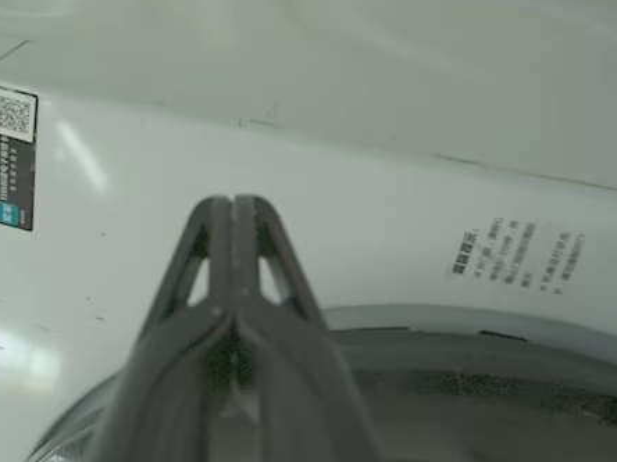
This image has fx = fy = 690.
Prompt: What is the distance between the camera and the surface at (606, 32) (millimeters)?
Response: Approximately 603 mm.

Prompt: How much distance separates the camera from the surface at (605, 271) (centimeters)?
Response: I'd say 30 cm.

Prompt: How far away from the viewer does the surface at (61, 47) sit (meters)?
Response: That's 0.31 m.

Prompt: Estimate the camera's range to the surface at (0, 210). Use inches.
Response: I'd estimate 12 in.

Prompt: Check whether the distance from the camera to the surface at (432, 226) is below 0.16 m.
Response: No.

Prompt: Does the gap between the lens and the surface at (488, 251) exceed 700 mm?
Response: No.

